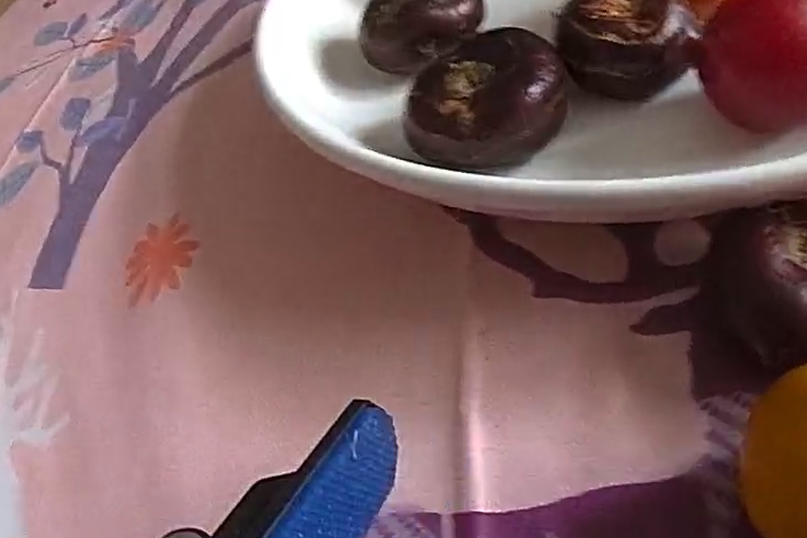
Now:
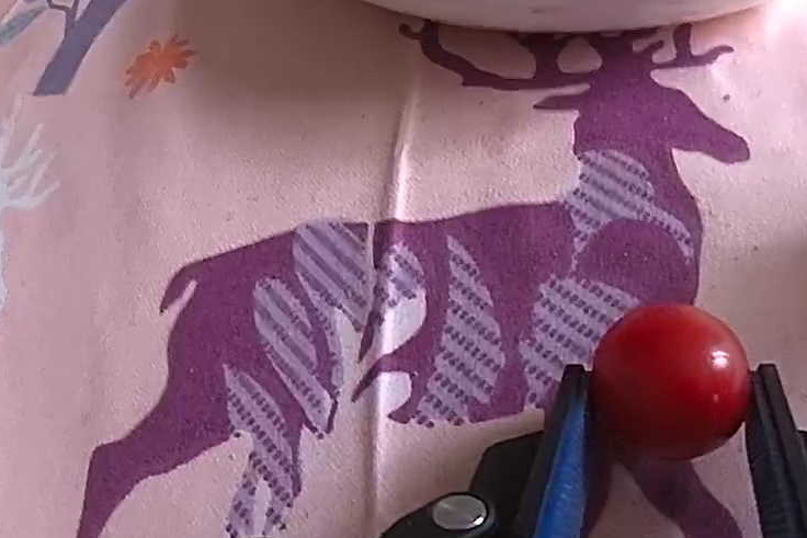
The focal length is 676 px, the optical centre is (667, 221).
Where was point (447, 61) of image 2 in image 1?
[511, 257]
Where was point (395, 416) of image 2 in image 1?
out of view
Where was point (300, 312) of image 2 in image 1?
out of view
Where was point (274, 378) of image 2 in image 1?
out of view
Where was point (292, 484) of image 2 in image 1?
out of view
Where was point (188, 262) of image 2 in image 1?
out of view
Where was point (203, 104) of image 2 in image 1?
[216, 324]
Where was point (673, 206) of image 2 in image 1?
out of view
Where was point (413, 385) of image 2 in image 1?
out of view
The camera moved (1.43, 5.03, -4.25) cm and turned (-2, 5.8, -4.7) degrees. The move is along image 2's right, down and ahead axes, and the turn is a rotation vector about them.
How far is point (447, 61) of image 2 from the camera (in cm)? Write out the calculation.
In image 1: (511, 257)
Lens distortion: too large to triangulate
Estimated depth ~ 20.1 cm
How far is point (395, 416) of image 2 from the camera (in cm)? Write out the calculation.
In image 1: out of view, so can't triangulate
Estimated depth ~ 13.0 cm
